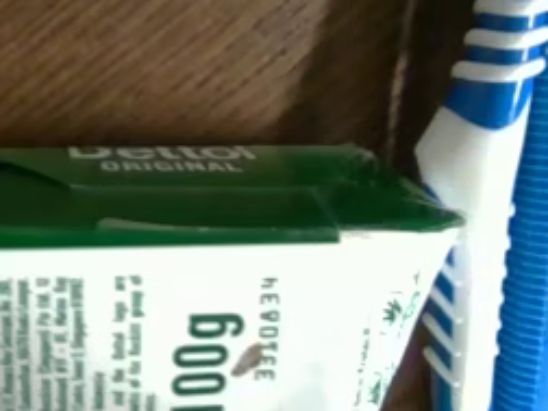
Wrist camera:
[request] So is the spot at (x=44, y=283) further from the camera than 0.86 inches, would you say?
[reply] yes
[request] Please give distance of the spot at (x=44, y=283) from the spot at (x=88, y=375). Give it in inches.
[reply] 0.4 inches
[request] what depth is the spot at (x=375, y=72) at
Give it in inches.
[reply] 3.8 inches
